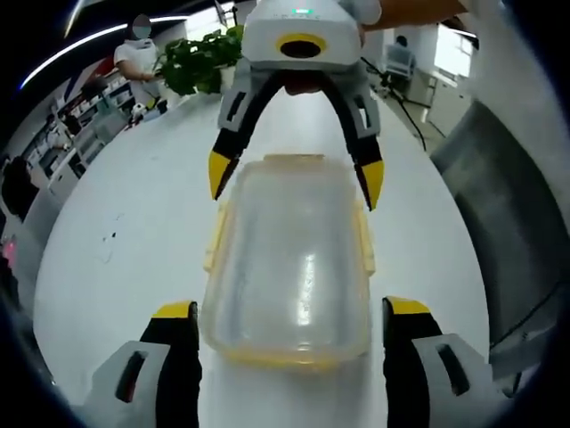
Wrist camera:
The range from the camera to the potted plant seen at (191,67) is 384 millimeters.
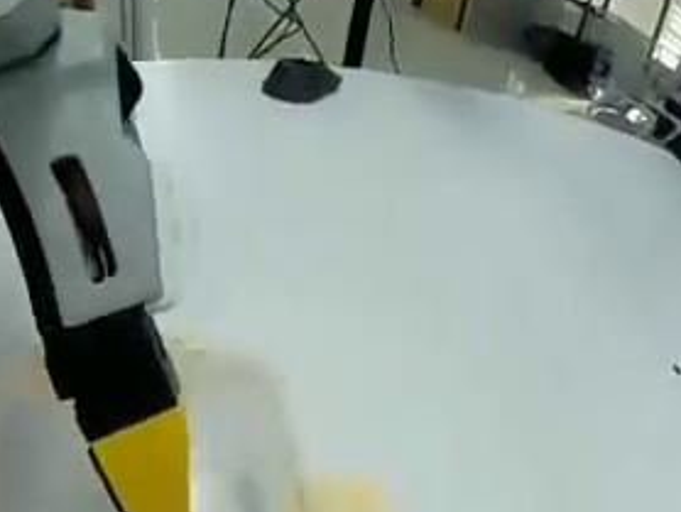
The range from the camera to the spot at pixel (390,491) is 227 millimeters.
